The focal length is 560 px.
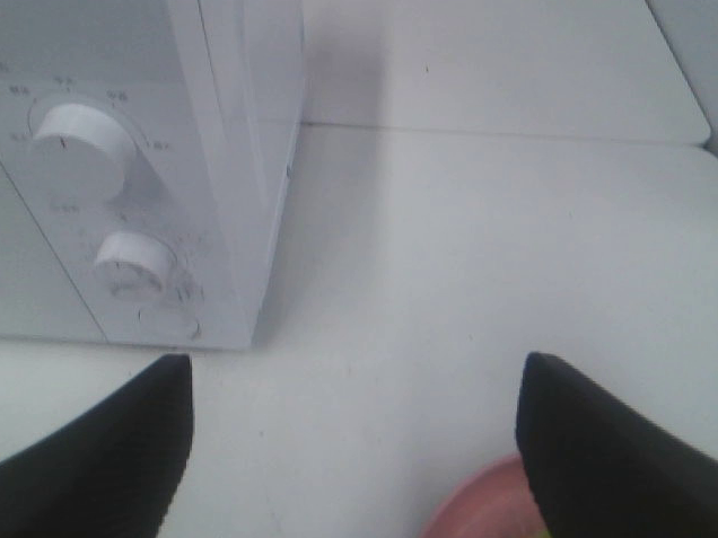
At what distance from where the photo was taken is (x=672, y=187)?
50.8cm

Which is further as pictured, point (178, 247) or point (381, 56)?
point (381, 56)

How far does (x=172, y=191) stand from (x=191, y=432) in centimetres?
15.7

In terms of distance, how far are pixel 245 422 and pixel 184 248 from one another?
0.132m

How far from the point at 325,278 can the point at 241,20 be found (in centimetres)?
20.5

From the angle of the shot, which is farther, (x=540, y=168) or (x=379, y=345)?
(x=540, y=168)

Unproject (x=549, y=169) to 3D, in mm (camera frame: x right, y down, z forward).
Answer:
(175, -92, 518)

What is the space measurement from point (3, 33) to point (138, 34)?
4.7cm

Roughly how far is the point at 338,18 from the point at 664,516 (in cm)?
69.7

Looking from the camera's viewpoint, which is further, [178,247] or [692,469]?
[178,247]

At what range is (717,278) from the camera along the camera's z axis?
1.453ft

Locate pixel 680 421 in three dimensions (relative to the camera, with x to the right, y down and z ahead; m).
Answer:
(0.204, 0.096, 0.366)

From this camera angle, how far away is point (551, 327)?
16.09 inches

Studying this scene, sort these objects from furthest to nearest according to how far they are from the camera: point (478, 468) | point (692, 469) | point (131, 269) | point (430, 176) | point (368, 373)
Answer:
point (430, 176) → point (368, 373) → point (478, 468) → point (131, 269) → point (692, 469)

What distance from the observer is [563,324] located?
41.1 centimetres

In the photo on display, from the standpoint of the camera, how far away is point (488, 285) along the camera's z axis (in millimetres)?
431

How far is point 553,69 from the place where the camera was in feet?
2.025

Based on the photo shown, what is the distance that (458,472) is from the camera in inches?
13.42

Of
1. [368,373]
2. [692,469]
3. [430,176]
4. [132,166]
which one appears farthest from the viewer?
[430,176]

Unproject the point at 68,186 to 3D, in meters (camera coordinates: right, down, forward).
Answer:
(-0.118, -0.034, 0.230)

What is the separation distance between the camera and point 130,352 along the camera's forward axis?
1.272 ft

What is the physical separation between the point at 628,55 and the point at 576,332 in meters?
0.396

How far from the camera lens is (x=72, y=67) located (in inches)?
8.06
